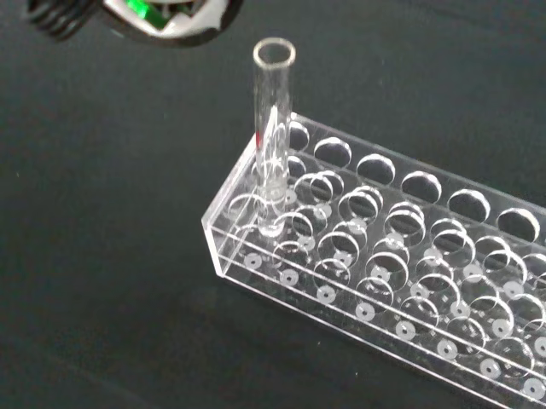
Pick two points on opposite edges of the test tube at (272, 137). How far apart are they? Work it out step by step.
Real size ≈ 1.5 cm
Endpoints: (255, 137), (288, 137)
Size in pixels = 288 - 255 = 33 px
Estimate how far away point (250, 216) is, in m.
0.271
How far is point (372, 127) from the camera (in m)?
0.363
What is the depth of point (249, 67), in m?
0.388
